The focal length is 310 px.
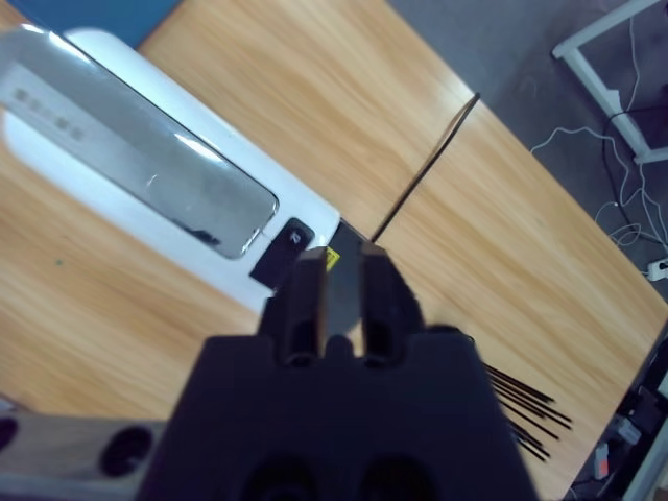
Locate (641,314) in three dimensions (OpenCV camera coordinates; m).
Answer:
(0.576, 0.096, 0.584)

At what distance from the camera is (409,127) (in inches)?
17.44

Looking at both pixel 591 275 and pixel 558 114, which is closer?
pixel 591 275

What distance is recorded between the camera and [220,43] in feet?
1.229

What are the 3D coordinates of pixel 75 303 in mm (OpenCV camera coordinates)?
(-312, 45, 359)

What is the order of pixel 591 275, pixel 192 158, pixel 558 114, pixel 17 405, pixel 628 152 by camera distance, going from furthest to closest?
1. pixel 628 152
2. pixel 558 114
3. pixel 591 275
4. pixel 17 405
5. pixel 192 158

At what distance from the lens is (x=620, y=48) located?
1464mm

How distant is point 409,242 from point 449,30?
4.089ft

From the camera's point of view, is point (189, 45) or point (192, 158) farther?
point (189, 45)

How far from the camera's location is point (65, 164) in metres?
0.172

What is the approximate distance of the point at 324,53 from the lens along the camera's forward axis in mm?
405

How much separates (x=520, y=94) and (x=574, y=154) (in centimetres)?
39.6

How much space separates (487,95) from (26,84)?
1.521 meters

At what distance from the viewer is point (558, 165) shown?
1.417 meters

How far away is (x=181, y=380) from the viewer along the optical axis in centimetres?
39.3

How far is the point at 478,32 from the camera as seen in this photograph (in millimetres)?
1271

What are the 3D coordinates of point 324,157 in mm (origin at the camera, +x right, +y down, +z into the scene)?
(-24, -145, 417)

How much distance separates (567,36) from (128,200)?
6.403 feet

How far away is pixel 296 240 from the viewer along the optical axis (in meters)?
0.197

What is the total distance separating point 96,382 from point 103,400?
0.94 inches

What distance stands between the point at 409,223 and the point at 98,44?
0.376m

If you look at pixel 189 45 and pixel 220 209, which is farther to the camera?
pixel 189 45

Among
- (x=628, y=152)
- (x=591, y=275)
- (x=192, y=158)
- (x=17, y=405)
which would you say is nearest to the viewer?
(x=192, y=158)
